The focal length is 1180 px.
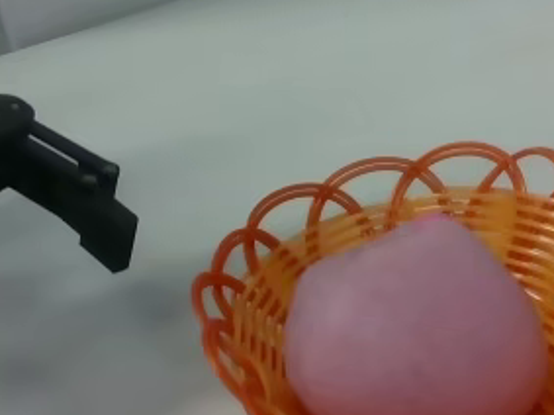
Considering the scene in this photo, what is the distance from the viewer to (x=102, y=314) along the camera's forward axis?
1.466 ft

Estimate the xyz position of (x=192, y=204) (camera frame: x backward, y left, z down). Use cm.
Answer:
(-52.5, 3.7, -0.1)

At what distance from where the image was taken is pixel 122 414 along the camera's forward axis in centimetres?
38.0

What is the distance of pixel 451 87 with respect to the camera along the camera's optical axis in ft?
1.948

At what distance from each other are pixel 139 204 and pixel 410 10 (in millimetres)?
277

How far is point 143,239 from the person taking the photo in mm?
503

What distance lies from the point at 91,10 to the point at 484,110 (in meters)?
0.442

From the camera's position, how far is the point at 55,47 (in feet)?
2.822

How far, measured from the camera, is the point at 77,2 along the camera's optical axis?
35.31 inches

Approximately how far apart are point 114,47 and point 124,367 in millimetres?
450

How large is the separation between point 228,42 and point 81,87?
3.93 inches

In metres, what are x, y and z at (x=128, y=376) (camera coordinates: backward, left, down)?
(-0.400, 0.050, 0.057)

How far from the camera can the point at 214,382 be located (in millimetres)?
385

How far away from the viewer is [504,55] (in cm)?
62.1

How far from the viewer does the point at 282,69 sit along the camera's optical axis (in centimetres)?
68.4

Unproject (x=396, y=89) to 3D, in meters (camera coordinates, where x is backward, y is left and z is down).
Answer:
(-0.612, -0.062, -0.061)
